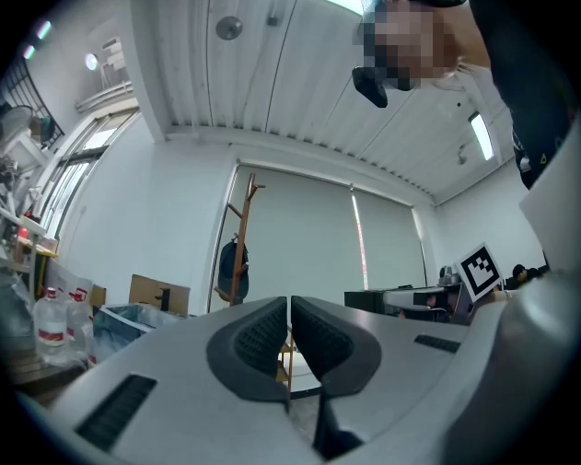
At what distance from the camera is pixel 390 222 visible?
7.442 feet

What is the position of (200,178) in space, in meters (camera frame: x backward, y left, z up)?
(-1.353, 1.022, 0.615)

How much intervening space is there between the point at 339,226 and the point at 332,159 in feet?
3.410

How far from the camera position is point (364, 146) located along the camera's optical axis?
6.171ft

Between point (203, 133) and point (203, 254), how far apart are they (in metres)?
1.640

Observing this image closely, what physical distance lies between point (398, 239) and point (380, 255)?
660mm

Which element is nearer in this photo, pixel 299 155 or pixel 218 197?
pixel 218 197

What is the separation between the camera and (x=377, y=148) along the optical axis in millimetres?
1864

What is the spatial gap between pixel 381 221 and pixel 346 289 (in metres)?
1.408

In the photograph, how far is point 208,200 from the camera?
1293 mm

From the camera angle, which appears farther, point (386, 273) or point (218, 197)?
point (386, 273)

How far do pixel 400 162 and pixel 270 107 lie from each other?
2.411m

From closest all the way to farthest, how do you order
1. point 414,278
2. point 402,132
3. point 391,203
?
point 402,132, point 414,278, point 391,203

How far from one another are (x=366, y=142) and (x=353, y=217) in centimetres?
122.6

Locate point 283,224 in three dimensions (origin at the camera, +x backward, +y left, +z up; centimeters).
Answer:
(-167.3, 8.9, 10.0)

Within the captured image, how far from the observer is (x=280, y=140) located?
177.2cm

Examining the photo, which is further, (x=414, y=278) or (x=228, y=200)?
(x=414, y=278)

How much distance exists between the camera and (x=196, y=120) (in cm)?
139.6

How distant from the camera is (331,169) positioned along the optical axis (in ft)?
6.756

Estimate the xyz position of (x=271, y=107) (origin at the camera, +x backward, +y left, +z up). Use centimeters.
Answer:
(-138.7, 24.0, 158.0)

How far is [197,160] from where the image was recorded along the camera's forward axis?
142.2 centimetres

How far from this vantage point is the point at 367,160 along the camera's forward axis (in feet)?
7.040

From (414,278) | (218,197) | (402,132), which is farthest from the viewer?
(414,278)
